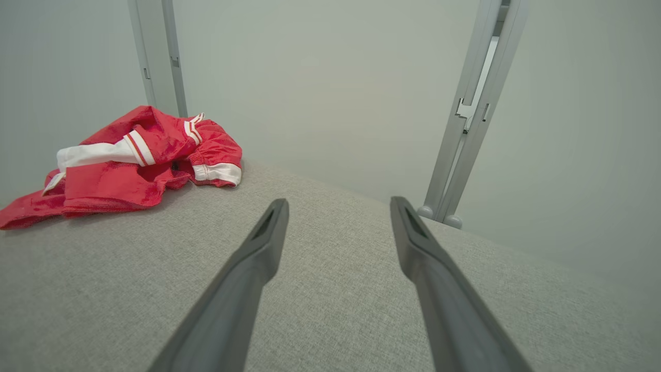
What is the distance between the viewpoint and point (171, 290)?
203 mm

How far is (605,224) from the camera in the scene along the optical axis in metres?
0.460

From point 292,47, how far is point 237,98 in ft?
0.915

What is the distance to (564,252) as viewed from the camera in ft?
1.678

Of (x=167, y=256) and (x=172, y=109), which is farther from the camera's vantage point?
(x=172, y=109)

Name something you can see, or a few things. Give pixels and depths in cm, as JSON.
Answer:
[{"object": "grey upright post", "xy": [465, 129], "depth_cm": 53.7}, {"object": "garment", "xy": [129, 170], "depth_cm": 31.3}]

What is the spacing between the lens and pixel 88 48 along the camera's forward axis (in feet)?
2.458

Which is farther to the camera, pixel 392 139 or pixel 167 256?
pixel 392 139

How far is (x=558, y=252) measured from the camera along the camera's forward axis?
51.8 centimetres

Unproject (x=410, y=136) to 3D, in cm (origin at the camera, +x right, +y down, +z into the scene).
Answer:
(18.8, -11.5, 59.8)

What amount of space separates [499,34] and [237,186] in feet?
1.742

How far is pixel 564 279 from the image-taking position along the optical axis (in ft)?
0.881

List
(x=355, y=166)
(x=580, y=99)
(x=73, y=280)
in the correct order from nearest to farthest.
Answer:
(x=73, y=280), (x=580, y=99), (x=355, y=166)

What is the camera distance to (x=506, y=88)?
1.557ft

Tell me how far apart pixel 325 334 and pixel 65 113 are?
1.082 m

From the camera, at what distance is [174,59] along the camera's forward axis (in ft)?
3.051

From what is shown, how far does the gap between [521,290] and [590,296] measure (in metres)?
0.081

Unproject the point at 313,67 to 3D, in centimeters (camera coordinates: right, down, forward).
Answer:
(-4.3, -30.9, 66.4)
